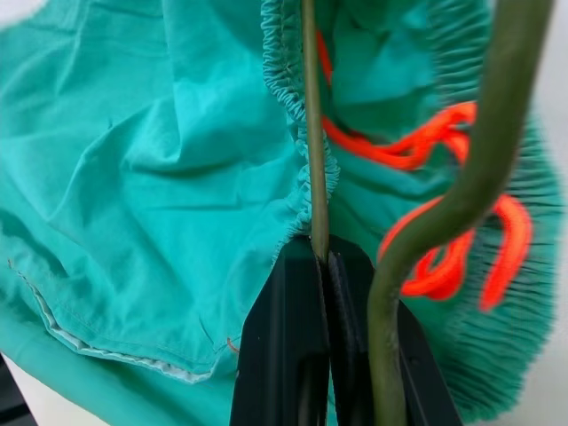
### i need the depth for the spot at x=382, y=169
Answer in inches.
The camera is 4.1 in from the spot at x=382, y=169.

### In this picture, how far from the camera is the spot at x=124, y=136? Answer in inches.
Depth: 6.0 in.

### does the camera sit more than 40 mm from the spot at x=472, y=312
Yep.

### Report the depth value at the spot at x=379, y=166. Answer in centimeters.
Somewhere near 10.3 cm.

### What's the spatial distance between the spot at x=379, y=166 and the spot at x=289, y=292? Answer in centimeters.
approx 5.4 cm

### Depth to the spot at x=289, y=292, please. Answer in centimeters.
Its depth is about 6.6 cm.

